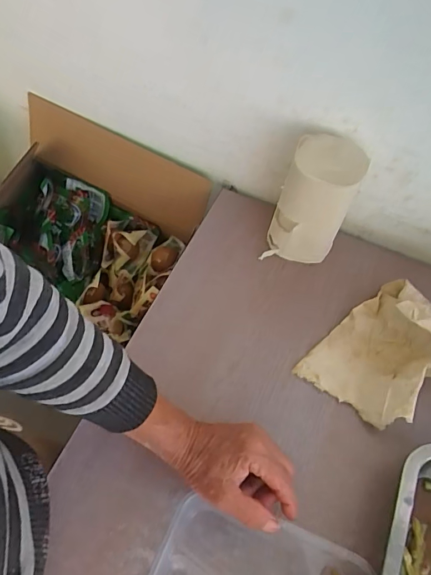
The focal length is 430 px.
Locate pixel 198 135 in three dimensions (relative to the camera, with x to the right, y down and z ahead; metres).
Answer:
(-0.024, -0.211, 0.605)

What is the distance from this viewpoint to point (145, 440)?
37.8cm

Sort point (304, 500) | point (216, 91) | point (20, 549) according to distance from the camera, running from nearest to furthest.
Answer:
point (20, 549)
point (304, 500)
point (216, 91)

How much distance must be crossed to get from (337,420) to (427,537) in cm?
12.7

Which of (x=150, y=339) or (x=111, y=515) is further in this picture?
(x=150, y=339)

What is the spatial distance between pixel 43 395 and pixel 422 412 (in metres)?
0.396

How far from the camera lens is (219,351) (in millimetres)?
484

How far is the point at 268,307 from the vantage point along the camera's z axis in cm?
51.4

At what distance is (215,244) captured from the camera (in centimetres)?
54.3

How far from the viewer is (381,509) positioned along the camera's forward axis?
1.381 ft

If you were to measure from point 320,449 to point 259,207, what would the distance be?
0.322 m

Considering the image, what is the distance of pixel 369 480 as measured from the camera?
43.5 centimetres

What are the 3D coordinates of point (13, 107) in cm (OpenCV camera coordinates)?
(-32.9, -29.4, 70.6)

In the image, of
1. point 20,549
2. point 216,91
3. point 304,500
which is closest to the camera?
point 20,549

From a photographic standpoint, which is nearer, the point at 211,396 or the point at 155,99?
the point at 211,396

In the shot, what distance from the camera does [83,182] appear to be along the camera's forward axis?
2.368 feet

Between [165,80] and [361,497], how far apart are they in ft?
1.679

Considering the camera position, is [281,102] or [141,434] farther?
[281,102]

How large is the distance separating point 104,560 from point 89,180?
0.549 metres

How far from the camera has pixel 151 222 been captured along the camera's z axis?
721 millimetres

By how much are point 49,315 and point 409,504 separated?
0.344m

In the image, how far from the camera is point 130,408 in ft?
1.170

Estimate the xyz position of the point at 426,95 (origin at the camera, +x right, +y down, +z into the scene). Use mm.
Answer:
(199, -180, 409)
